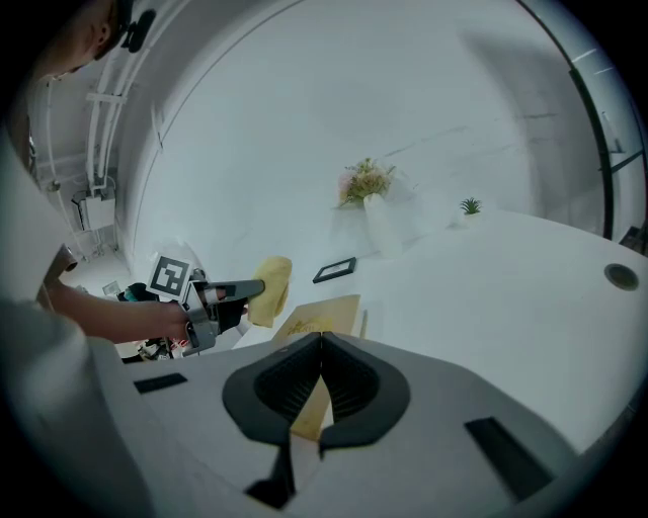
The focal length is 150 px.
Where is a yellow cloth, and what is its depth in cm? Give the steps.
Location: (275, 270)
Endpoints: (263, 326), (274, 256)
Apparent span = sqrt((274 - 263)**2 + (326 - 256)**2) = 71 px
Real span ~ 14.3 cm
Distance from the camera = focal length * real span / apparent span = 150 * 14.3 / 71 = 30.2 cm
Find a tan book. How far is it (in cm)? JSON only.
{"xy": [336, 316], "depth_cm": 23.8}
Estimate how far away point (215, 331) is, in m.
0.21
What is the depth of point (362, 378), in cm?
6.0
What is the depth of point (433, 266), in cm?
31.2
